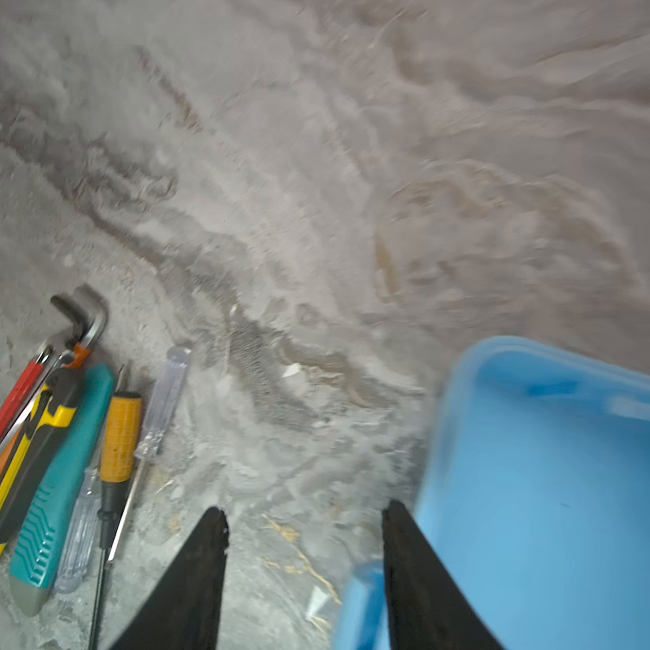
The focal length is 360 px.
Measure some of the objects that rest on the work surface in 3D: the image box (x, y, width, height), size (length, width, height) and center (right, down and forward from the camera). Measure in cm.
- teal utility knife: [10, 365, 105, 251], [15.7, 3.1, 1.5], [-18.6, 10.6, 25.1] cm

